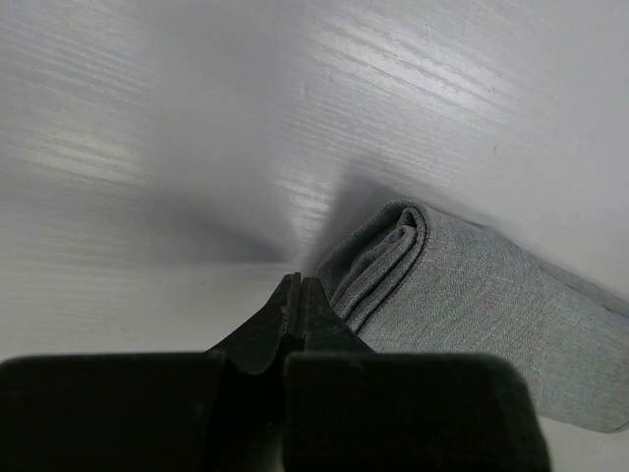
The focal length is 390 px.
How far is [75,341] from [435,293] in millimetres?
145

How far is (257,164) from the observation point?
13.6cm

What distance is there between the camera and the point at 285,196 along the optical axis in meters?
0.145

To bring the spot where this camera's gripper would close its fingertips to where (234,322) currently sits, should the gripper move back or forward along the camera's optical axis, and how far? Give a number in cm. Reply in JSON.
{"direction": "forward", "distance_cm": 1.9}

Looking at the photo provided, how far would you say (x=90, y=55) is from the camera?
0.355 ft

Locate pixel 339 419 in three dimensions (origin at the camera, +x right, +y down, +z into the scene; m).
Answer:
(0.002, 0.014, 0.031)

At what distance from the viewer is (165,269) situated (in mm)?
148

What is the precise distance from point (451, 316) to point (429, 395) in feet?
0.458

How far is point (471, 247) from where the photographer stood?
145 millimetres

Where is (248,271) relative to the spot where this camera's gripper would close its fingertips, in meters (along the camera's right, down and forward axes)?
(-0.022, -0.004, 0.008)

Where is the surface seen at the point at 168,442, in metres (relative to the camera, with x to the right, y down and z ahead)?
(-0.012, 0.016, 0.030)

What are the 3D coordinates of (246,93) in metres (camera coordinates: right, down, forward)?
(-0.023, -0.048, 0.124)

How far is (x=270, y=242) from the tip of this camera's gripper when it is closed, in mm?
21

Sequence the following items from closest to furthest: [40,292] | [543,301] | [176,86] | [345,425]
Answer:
1. [345,425]
2. [176,86]
3. [40,292]
4. [543,301]

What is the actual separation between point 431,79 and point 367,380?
0.428 feet

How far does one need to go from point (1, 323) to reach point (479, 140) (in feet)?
0.645

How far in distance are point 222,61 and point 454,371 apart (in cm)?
11.5

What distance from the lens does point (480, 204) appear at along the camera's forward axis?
0.559 feet

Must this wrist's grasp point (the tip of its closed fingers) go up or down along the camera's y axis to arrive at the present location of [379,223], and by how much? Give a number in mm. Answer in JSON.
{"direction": "up", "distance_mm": 23}

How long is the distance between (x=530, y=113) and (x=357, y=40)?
8.0cm

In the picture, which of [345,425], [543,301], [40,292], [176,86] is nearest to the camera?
[345,425]

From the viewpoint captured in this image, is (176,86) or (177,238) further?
(177,238)

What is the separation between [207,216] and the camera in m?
0.141

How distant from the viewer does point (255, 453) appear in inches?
2.31

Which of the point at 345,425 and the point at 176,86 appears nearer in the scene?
the point at 345,425

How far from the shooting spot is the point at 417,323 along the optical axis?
0.521 feet

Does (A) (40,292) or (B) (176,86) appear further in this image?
(A) (40,292)
